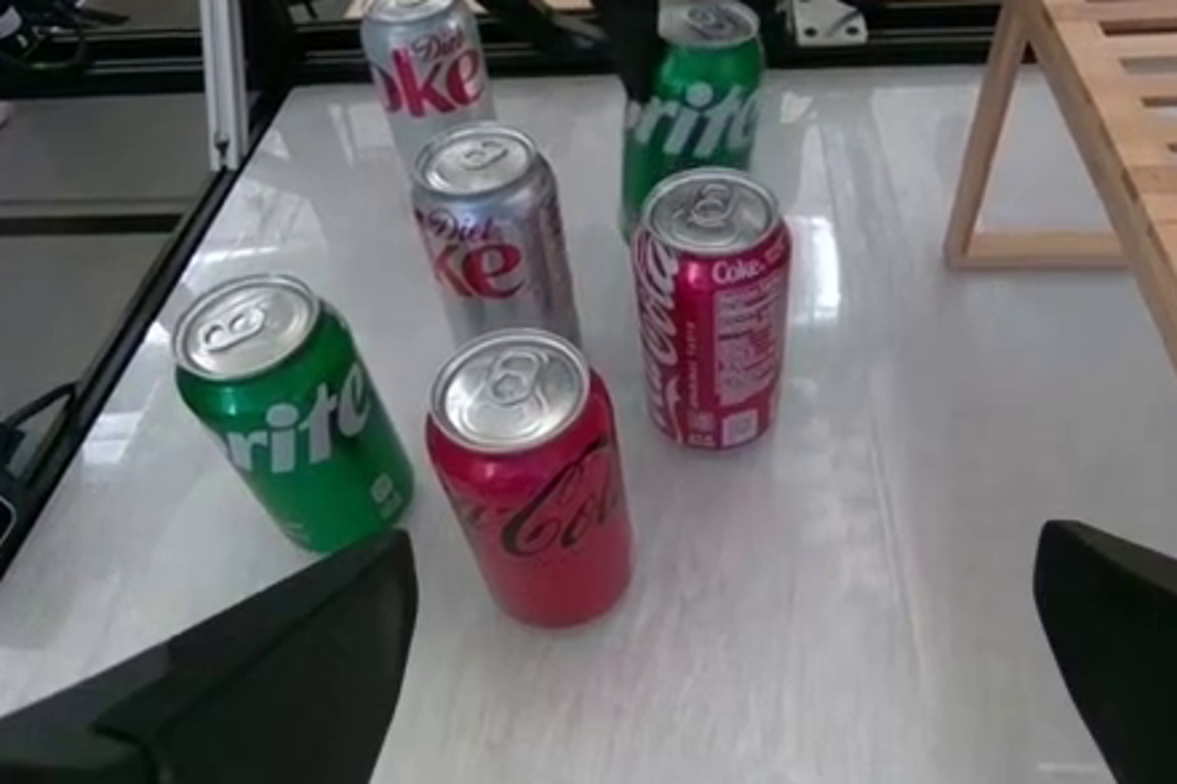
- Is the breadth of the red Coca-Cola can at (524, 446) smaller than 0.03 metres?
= no
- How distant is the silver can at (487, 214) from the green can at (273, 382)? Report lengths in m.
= 0.117
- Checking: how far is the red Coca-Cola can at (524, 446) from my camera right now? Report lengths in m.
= 0.278
